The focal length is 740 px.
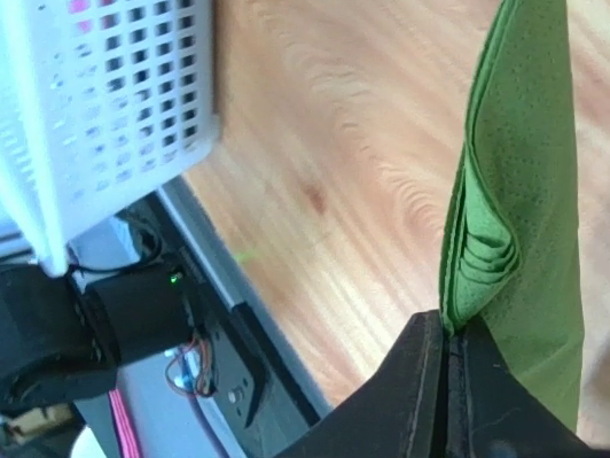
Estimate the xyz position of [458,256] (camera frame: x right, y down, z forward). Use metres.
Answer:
(0.025, 0.004, 0.119)

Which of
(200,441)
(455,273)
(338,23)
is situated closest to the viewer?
(455,273)

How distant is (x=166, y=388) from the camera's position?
0.711m

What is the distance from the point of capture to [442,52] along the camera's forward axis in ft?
0.837

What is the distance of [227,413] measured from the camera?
553mm

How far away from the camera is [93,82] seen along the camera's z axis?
357 mm

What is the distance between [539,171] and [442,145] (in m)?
0.146

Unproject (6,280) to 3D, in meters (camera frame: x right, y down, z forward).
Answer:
(-0.180, 0.032, 0.494)

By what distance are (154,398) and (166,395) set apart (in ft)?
0.181

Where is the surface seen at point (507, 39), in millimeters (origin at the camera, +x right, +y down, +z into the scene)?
(32, -30, 113)

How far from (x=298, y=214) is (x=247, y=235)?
0.244ft

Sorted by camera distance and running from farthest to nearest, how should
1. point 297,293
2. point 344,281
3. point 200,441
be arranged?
point 200,441, point 297,293, point 344,281

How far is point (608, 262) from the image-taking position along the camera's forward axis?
0.214m

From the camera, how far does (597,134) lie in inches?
8.06

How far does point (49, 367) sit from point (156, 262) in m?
0.106

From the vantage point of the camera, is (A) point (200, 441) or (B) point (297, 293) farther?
(A) point (200, 441)

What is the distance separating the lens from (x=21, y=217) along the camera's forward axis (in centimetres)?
44.8

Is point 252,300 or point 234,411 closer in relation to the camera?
point 252,300

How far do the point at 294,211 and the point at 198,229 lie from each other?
0.151 meters

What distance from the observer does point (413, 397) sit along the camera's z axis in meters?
0.098

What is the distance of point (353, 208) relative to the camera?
0.338m

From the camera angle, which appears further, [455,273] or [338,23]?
[338,23]

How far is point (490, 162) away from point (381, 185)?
19.5 cm
